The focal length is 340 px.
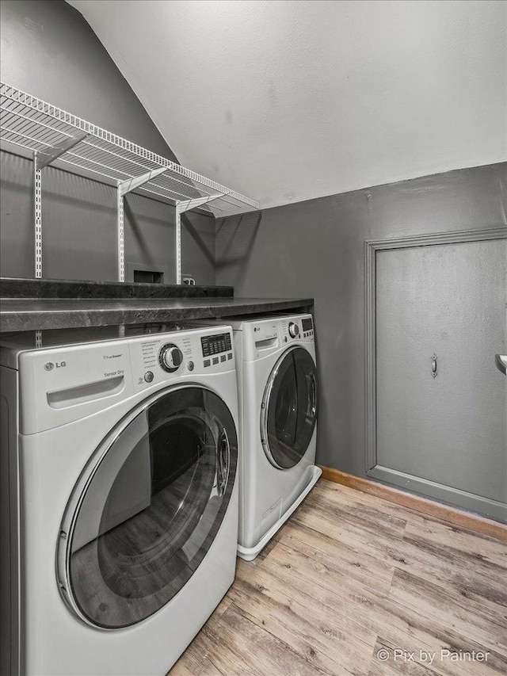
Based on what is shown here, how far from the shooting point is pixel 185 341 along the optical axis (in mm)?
969

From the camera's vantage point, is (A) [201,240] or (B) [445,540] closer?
(B) [445,540]

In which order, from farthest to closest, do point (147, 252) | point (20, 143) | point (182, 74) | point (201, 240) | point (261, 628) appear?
point (201, 240), point (147, 252), point (182, 74), point (20, 143), point (261, 628)

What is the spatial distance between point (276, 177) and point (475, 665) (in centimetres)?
222

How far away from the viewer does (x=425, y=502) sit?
176cm

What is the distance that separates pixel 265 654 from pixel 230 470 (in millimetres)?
553

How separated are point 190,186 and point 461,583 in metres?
2.26

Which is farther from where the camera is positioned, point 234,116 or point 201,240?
point 201,240

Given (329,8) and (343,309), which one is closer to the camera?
(329,8)

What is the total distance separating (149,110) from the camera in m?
1.85

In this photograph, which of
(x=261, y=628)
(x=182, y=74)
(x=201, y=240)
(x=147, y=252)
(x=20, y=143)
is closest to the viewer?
(x=261, y=628)

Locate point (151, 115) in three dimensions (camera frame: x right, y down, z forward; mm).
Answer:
(-566, -1237, 1875)

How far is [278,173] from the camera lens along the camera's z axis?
6.39ft

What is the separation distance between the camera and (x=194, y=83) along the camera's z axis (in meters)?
1.63

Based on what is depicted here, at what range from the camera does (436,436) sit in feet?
5.73

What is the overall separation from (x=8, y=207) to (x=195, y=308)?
3.12 feet

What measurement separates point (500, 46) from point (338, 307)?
1.21 metres

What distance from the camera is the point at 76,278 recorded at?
62.7 inches

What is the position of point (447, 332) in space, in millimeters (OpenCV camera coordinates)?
(971, -28, 1685)

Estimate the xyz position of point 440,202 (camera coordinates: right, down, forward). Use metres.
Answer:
(0.91, -0.66, 1.64)

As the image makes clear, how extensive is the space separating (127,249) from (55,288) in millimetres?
554

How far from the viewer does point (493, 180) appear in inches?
60.0

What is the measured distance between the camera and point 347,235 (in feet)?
6.26
